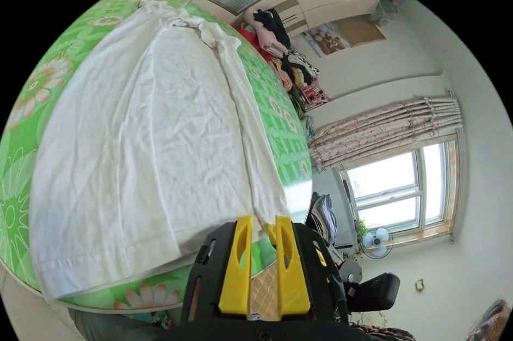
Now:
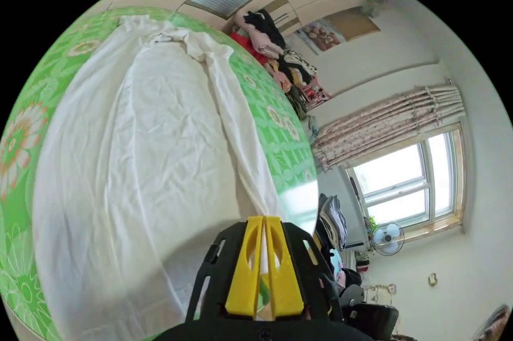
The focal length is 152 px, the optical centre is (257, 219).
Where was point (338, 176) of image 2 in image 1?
[331, 177]
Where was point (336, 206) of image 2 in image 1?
[328, 204]
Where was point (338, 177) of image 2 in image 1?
[331, 178]
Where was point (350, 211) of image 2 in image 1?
[341, 213]
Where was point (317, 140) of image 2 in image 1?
[313, 141]
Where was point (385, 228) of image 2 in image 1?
[375, 232]
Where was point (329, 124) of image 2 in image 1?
[327, 126]
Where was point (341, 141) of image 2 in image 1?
[337, 143]
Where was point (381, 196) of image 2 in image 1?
[372, 201]
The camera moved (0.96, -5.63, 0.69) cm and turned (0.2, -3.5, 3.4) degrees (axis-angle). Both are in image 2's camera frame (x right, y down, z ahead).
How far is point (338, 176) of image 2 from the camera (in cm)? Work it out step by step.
Match in image 1: (331, 177)
Lens distortion: too large to triangulate
Estimated depth ≈ 202.5 cm
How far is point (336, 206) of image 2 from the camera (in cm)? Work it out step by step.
Match in image 1: (328, 204)
Lens distortion: too large to triangulate
Estimated depth ≈ 128.4 cm
